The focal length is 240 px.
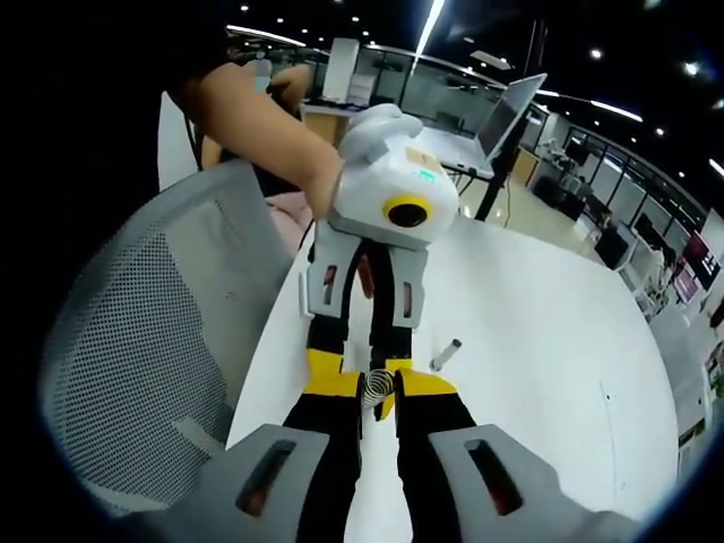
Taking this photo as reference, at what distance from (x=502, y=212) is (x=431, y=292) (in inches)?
117.11

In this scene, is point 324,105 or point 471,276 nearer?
point 471,276

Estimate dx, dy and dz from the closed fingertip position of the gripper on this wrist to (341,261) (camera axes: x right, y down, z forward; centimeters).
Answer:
(-2.4, -6.5, 3.1)

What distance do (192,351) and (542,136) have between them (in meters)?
6.45

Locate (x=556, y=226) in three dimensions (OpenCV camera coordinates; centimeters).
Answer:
(299.0, -65.5, 300.9)

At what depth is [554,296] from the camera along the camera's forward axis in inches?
16.12

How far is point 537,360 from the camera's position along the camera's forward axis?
0.28 metres

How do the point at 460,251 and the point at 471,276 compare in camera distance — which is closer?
the point at 471,276

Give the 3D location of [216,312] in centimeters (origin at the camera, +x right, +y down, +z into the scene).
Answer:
(-16.6, 4.9, 21.5)

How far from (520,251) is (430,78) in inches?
204.96

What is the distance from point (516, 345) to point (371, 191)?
0.32m

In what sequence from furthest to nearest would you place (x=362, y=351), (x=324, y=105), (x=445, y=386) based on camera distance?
1. (x=324, y=105)
2. (x=362, y=351)
3. (x=445, y=386)

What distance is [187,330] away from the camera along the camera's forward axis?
174 mm

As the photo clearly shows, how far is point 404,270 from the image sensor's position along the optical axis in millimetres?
173

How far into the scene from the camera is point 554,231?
9.298ft

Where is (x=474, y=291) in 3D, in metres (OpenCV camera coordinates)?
(0.172, 0.040, 0.374)

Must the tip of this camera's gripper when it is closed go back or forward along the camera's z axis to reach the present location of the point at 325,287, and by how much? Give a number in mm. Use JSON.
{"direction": "forward", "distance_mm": 24}

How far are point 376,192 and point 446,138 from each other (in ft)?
1.92

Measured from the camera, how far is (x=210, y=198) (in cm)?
20.6

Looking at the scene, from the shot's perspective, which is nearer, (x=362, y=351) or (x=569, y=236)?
(x=362, y=351)

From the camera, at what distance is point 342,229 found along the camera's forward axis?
156 millimetres

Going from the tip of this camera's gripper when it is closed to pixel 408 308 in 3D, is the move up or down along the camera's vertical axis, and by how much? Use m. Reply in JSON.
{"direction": "up", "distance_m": 0.032}

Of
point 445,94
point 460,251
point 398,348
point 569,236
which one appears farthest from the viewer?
point 445,94

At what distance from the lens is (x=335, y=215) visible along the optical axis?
14.7cm

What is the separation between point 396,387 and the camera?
4.03 inches

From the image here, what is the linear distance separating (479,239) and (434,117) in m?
5.03

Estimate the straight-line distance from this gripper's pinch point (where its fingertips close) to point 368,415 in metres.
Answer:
0.12
